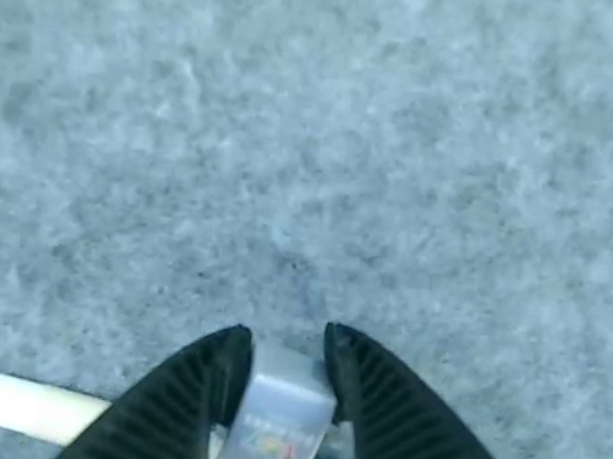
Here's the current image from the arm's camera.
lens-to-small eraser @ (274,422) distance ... 12cm.
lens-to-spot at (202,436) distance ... 10cm.
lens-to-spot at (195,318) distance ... 15cm.
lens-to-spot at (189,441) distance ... 9cm.
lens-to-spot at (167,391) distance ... 11cm.
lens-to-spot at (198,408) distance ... 10cm.
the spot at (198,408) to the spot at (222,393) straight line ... 1cm.
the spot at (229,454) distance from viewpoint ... 12cm.
